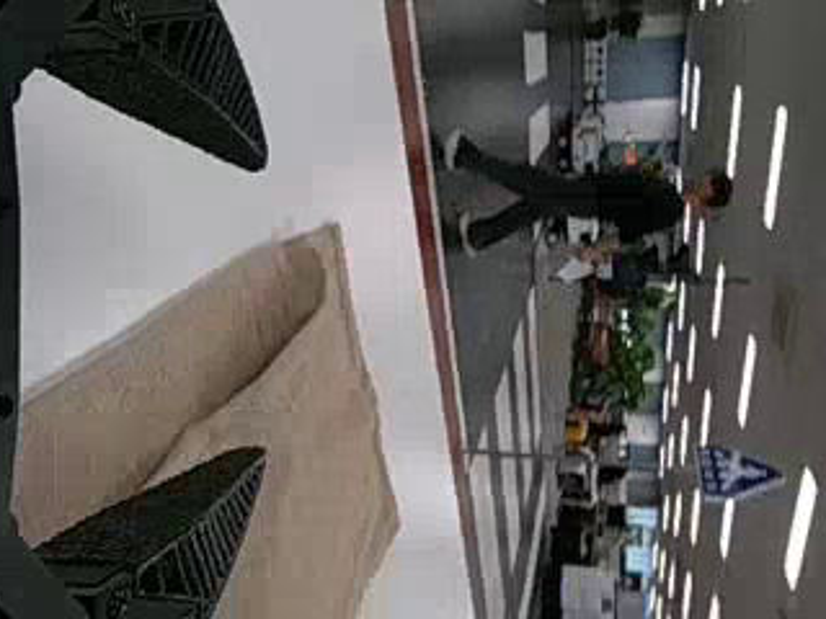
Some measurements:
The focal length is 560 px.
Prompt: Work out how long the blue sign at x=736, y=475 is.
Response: 0.5 m

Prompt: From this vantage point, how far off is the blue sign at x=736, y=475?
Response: 3.3 m

